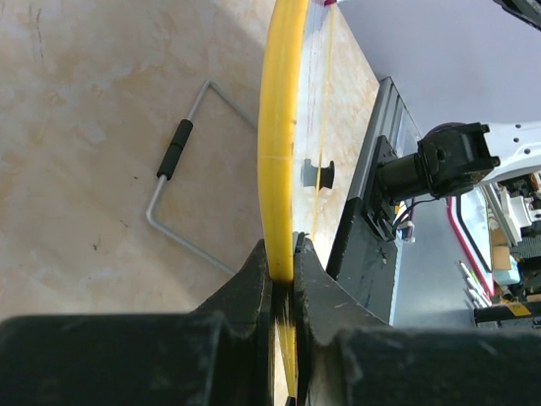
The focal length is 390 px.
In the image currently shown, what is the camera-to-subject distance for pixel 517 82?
70.8 cm

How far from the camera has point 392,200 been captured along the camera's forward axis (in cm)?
54.6

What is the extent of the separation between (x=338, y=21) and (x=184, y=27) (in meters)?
0.41

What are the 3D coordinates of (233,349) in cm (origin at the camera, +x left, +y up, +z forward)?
(0.4, -1.6, 4.2)

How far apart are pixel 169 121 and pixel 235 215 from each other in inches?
3.51

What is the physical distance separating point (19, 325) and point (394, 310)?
0.52m

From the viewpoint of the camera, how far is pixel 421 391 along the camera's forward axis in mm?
29

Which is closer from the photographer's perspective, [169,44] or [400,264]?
[169,44]

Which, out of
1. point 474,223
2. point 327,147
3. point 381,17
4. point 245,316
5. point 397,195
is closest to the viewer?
point 245,316

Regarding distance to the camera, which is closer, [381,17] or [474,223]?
[381,17]

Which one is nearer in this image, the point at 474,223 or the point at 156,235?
the point at 156,235

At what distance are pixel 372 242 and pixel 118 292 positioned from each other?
0.35 meters

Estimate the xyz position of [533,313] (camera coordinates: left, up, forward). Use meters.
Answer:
(-0.491, -0.207, 0.698)

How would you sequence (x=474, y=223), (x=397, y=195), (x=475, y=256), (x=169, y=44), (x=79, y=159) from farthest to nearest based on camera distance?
(x=474, y=223) > (x=475, y=256) > (x=397, y=195) > (x=169, y=44) > (x=79, y=159)

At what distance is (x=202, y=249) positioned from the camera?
27.8cm

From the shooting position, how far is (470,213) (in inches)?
40.90

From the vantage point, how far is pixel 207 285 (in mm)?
274

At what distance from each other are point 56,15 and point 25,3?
0.02 metres

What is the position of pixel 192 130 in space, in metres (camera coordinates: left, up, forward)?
(0.061, 0.057, 0.303)

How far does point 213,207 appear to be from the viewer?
29.9 cm

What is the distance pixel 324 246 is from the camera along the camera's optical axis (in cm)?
41.4

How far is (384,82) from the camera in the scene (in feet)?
2.51

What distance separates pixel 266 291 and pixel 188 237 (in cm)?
18.9
